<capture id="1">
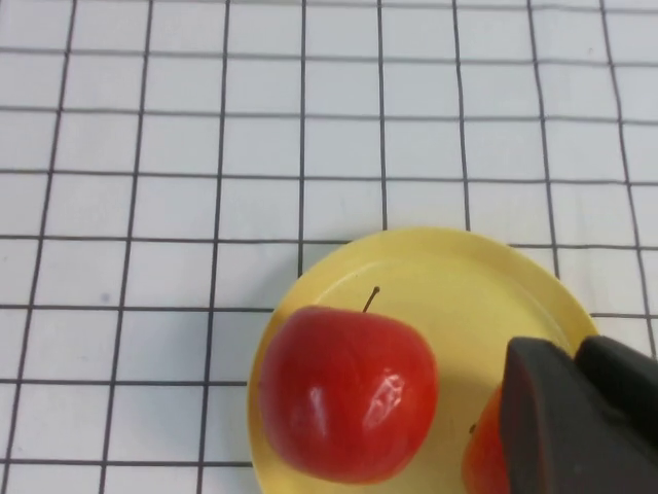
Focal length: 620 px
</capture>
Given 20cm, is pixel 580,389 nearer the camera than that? Yes.
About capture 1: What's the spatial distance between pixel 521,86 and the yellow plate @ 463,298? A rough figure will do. 14cm.
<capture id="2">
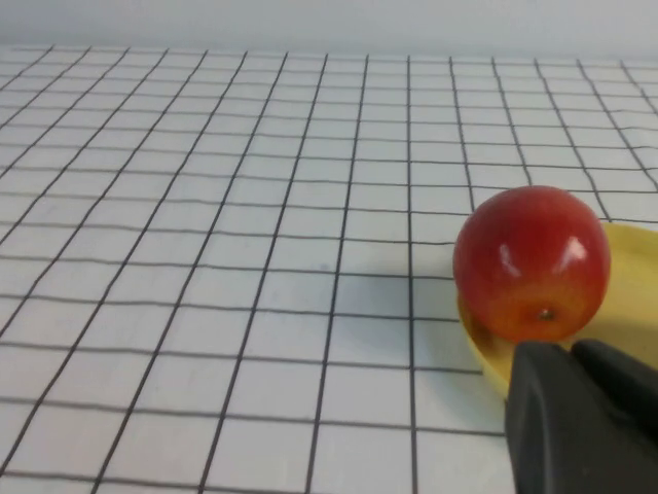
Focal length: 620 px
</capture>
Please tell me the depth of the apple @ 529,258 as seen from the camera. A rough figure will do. 31cm.
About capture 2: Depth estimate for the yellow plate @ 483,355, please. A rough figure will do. 34cm.
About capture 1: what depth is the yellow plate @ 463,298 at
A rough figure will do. 34cm.
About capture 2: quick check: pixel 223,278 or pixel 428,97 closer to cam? Pixel 223,278.
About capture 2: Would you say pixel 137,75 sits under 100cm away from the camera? Yes.
